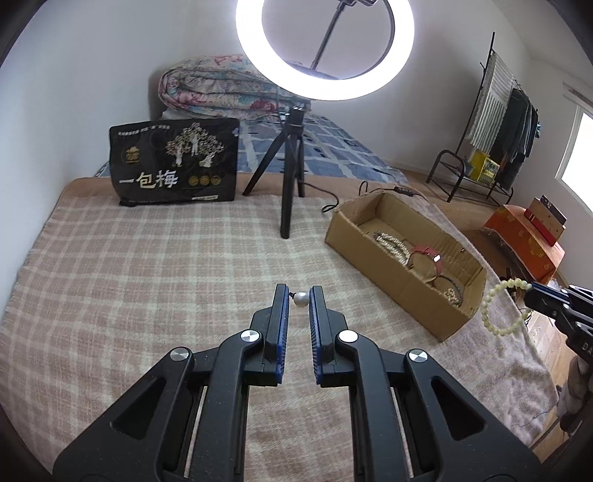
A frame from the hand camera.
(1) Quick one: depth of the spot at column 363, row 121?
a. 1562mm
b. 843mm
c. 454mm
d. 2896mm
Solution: a
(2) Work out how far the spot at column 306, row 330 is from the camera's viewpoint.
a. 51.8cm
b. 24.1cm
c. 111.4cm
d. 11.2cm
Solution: b
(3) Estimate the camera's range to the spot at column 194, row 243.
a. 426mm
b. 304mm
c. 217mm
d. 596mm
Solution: b
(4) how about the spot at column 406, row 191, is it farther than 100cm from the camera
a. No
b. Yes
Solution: a
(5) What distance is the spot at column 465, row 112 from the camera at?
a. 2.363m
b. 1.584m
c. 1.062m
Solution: b
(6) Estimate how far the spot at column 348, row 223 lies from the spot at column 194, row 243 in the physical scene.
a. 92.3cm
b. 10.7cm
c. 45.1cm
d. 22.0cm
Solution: d
